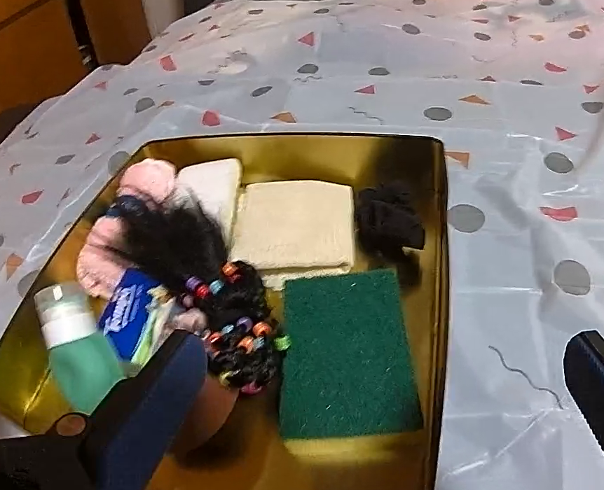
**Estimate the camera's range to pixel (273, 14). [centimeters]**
Roughly 73.7 centimeters.

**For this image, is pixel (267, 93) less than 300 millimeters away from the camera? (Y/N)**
N.

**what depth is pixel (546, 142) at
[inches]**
Roughly 14.6 inches.

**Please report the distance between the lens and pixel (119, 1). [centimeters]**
Roughly 119.8 centimeters.

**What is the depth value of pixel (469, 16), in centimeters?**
Roughly 68.0 centimeters.

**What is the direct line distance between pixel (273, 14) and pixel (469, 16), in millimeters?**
Roughly 373 millimeters.

